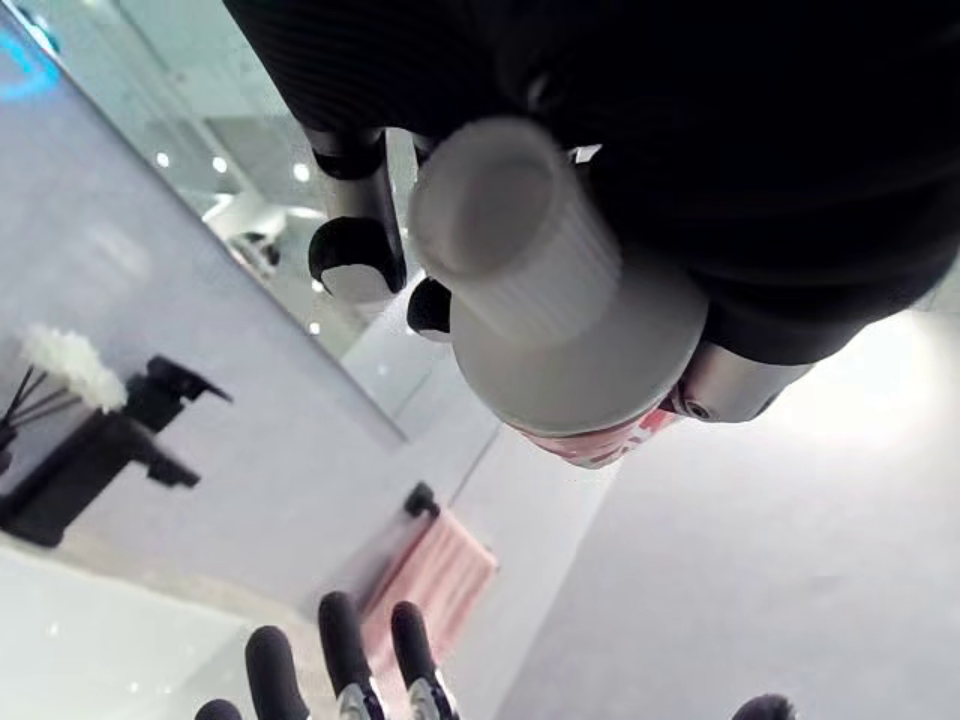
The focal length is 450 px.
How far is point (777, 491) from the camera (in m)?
1.054
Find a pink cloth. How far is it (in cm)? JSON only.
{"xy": [444, 569], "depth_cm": 81.6}
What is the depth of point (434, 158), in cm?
6.5
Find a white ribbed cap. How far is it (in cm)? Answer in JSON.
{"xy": [507, 231], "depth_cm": 6.3}
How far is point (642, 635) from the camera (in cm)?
98.0
